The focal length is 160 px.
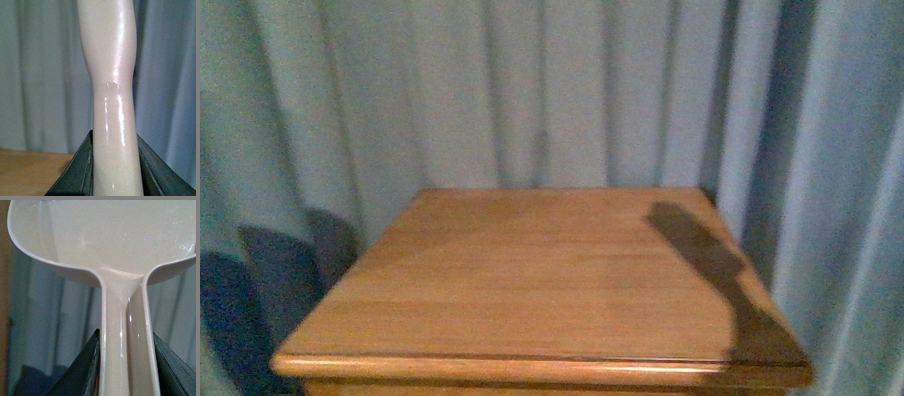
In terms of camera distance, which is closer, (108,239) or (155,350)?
(155,350)

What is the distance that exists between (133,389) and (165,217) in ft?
0.586

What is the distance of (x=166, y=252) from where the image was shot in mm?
168

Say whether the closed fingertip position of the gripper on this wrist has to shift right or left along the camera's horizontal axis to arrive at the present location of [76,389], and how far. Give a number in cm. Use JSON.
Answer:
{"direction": "left", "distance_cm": 2.4}

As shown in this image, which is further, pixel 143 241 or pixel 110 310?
pixel 143 241

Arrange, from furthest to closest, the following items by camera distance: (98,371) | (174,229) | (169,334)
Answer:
(169,334) → (174,229) → (98,371)

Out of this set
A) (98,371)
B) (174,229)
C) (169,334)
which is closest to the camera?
(98,371)

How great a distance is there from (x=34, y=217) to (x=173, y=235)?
157 mm

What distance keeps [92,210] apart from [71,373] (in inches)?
7.38

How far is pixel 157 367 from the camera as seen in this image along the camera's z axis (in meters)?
0.076

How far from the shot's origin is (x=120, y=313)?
108 millimetres

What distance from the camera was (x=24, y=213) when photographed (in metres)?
0.178

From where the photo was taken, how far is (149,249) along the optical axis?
0.565 ft

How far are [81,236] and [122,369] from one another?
156 mm

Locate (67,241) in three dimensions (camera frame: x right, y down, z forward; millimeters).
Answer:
(-35, -67, 194)

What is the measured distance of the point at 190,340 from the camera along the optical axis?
2.388 feet

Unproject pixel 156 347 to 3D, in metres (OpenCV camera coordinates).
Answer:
(0.029, 0.025, 0.080)

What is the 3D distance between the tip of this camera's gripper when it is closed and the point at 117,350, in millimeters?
12

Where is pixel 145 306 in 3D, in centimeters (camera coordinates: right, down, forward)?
(2.5, 0.4, 8.5)

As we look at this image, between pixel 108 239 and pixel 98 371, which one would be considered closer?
pixel 98 371

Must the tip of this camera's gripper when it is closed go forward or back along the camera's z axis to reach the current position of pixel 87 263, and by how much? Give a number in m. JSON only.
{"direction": "forward", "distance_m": 0.078}

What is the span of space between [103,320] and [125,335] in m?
0.024

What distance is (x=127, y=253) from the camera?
0.175 metres

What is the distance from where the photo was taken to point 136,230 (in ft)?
0.597

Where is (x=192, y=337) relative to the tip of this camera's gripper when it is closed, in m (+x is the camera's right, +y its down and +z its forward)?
(0.427, 0.161, 0.624)

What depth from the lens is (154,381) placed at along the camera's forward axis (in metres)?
0.068

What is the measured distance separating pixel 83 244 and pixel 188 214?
0.402 feet
